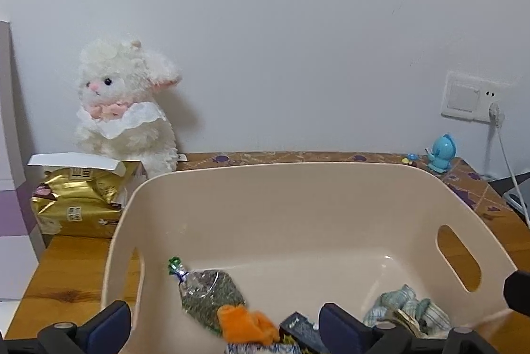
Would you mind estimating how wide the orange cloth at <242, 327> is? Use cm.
2.7 cm.
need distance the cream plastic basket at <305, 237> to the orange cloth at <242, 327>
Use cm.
13.9 cm.
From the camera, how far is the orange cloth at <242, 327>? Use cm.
27.6 cm.
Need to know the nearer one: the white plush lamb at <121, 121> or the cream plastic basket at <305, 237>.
The cream plastic basket.
